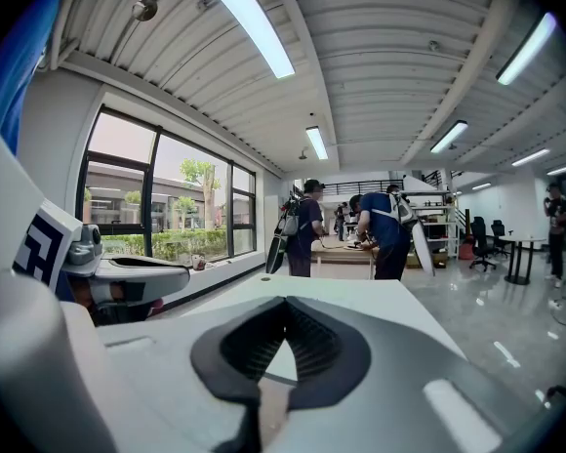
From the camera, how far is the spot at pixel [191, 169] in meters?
Approximately 2.35 metres.
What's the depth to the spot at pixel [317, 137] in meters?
2.20 metres.
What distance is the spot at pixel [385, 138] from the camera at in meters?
Approximately 2.52 metres.
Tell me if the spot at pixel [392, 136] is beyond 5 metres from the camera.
Nope.
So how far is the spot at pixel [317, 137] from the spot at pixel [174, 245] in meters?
Estimated: 3.00 metres.
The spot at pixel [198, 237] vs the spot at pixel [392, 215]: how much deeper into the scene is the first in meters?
My estimate is 1.54 metres.
